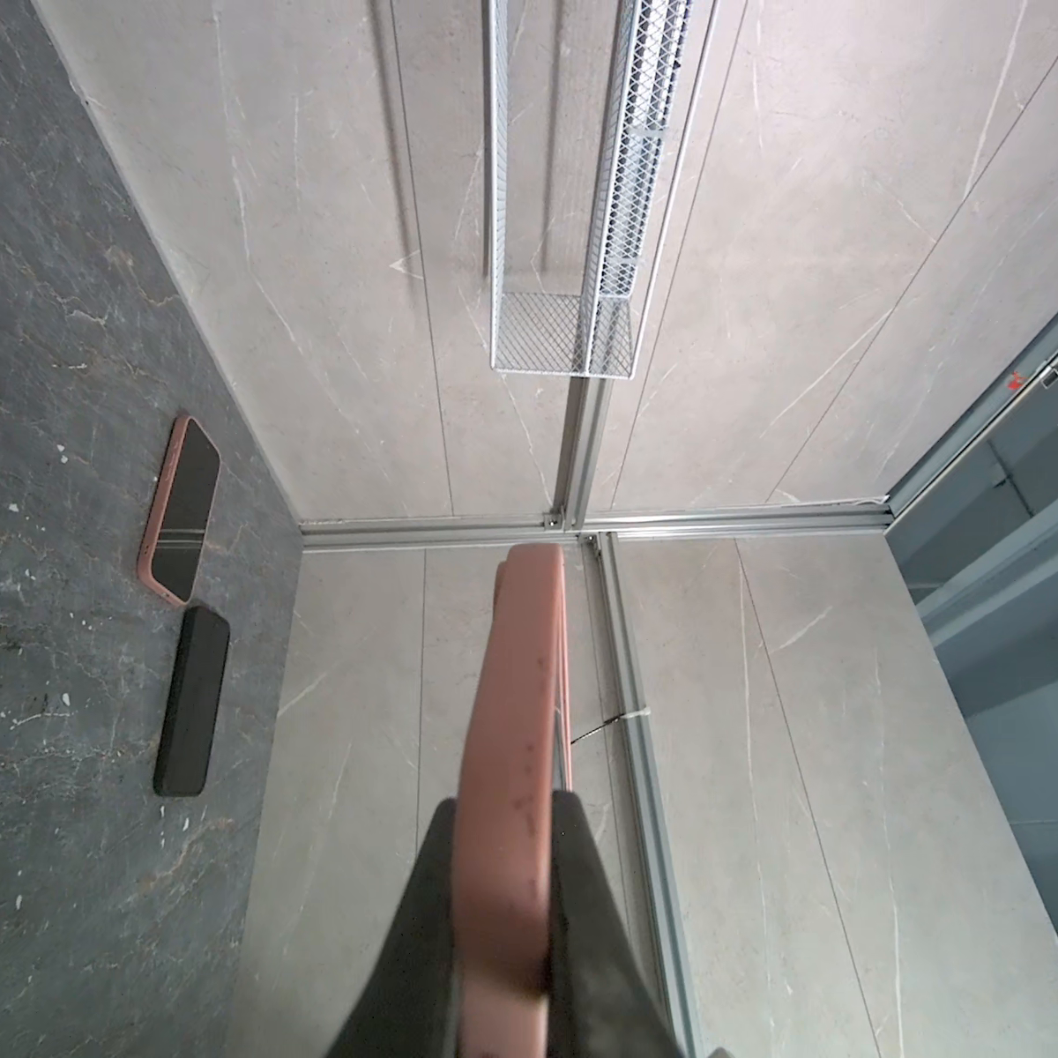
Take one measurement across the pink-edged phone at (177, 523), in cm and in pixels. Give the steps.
Actual span ~ 15.2 cm
Opposite edges: (160, 594), (201, 428)
Apparent span = sqrt((201 - 160)**2 + (594 - 428)**2) = 171 px
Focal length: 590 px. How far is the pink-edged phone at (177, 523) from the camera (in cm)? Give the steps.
Depth = focal length * actual span / apparent span = 590 * 15.2 / 171 = 52.4 cm
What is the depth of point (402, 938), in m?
0.066
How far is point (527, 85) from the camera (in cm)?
45.5
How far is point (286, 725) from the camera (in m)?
0.821
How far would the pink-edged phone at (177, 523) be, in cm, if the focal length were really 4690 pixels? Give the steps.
Depth = focal length * actual span / apparent span = 4690 * 15.2 / 171 = 416.9 cm
